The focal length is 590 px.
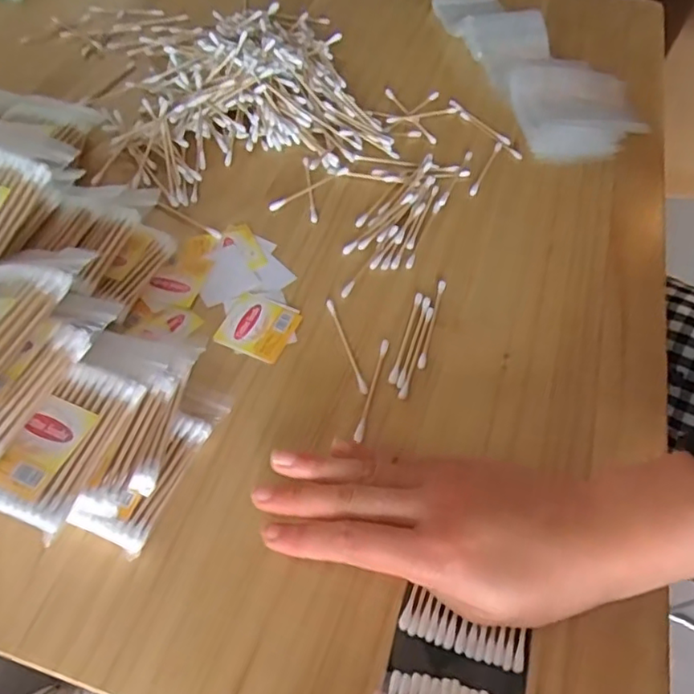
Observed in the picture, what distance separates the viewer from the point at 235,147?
0.460 m

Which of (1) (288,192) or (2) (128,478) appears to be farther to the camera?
(1) (288,192)

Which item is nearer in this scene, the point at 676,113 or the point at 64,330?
the point at 64,330

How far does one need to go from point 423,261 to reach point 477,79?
25.1cm

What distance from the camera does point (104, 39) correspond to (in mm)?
538

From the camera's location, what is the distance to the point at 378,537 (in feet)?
0.848

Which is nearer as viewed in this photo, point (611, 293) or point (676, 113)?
point (611, 293)

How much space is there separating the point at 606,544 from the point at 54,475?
0.234 metres

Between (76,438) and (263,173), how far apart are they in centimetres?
27.3

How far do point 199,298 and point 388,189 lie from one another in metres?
0.171

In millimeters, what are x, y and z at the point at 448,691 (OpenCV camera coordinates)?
(45, 152, 258)

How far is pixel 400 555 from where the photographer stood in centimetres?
25.4

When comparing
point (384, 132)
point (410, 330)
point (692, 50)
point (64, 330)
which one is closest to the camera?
point (64, 330)

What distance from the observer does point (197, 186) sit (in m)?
0.430

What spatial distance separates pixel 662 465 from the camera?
282mm

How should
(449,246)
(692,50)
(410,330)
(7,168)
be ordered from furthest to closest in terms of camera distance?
(692,50) → (449,246) → (410,330) → (7,168)

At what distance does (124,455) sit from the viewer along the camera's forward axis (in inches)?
10.61

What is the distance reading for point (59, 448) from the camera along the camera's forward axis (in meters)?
0.246

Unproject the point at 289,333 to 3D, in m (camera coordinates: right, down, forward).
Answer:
(-0.036, -0.008, 0.367)

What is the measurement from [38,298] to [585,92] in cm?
49.5

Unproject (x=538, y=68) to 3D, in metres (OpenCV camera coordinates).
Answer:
(0.175, -0.254, 0.534)

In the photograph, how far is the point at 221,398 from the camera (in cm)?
32.8

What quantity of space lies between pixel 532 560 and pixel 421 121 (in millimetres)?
383
